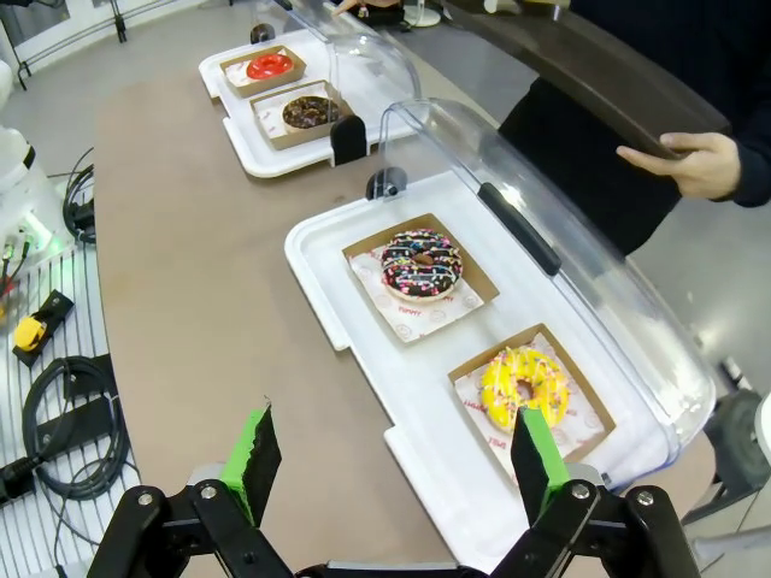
> distance camera the sprinkled chocolate donut seen at 422,264
Answer in millimeters. Tell me briefly.
About 489 mm from the camera.
> Where along the depth axis is the red-glazed donut seen at 269,65, counting from the camera (millimeters)? Tell me briefly.
Looks like 729 mm.
> Taking depth into account, what's the distance between the white tray seen at 464,490 and the sprinkled chocolate donut seen at 422,264 (millimeters)? Tell me briefly.
Roughly 248 mm.
